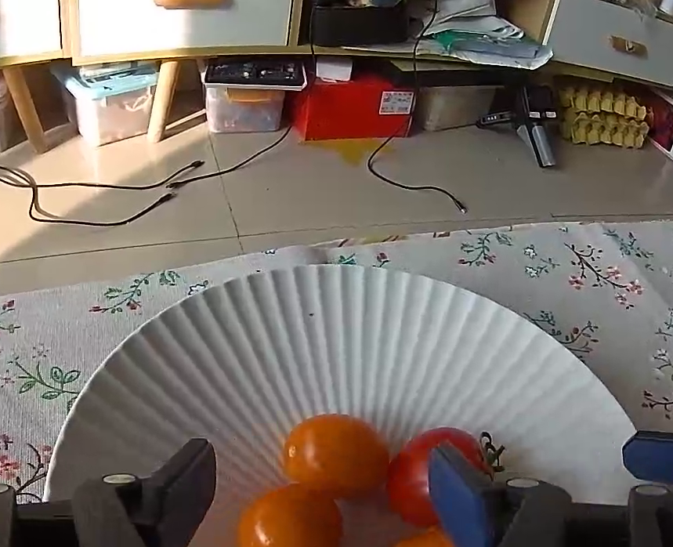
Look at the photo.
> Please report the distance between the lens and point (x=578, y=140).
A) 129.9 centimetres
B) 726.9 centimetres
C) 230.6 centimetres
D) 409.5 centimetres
A
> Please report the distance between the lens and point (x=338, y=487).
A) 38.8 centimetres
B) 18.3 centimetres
B
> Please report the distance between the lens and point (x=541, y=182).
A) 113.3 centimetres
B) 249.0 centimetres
A
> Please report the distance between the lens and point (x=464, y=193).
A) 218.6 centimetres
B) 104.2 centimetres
B
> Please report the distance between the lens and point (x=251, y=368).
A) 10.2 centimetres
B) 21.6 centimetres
B
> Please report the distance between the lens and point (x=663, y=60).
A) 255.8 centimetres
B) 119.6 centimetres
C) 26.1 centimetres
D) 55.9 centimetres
B
